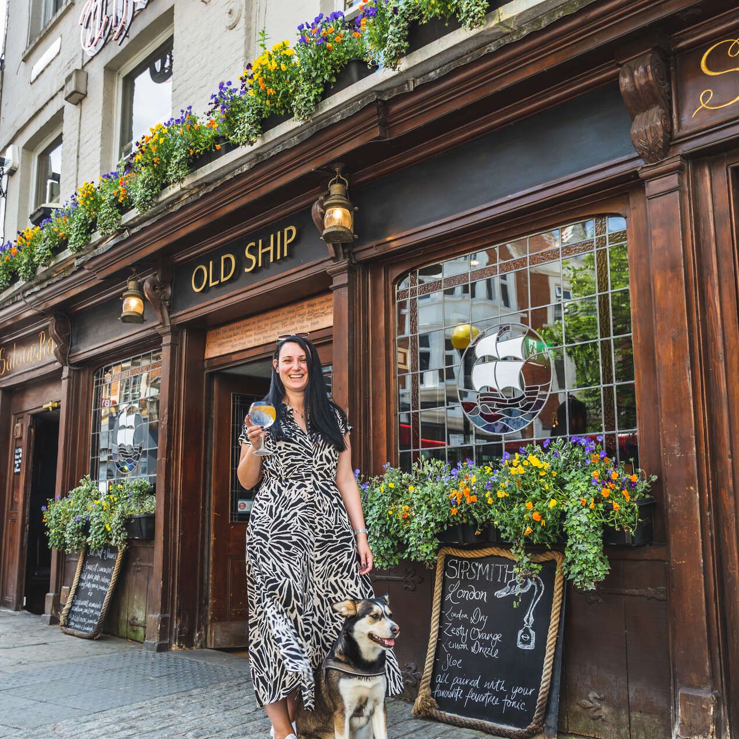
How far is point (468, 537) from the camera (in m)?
4.375
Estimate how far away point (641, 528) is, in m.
3.789
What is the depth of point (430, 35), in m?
5.020
